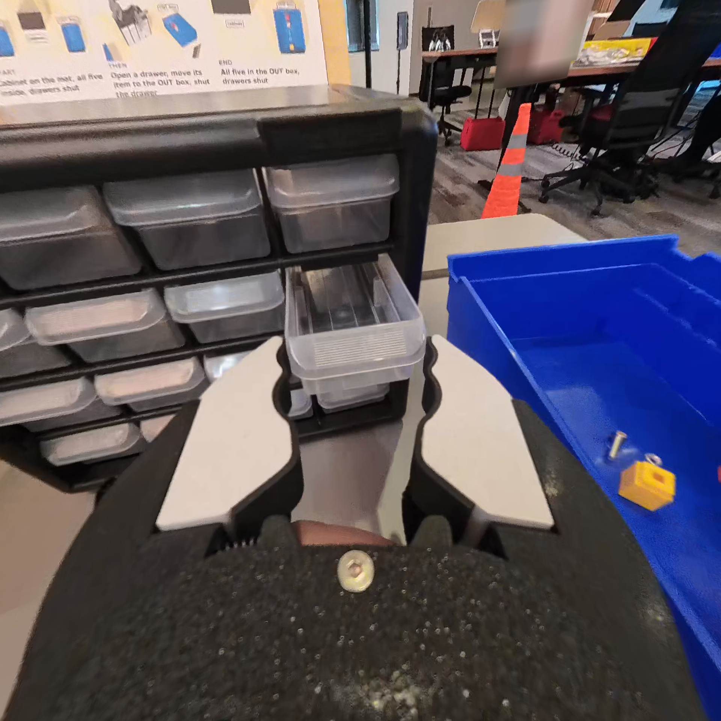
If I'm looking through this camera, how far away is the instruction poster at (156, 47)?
25.4 cm
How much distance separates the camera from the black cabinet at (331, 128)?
10.8 cm
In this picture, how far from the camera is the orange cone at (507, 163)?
153.8 cm
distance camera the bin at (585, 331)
33.3 cm
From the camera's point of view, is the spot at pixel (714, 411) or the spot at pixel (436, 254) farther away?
the spot at pixel (436, 254)
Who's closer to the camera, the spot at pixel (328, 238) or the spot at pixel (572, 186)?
the spot at pixel (328, 238)
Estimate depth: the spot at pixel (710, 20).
157.3 cm
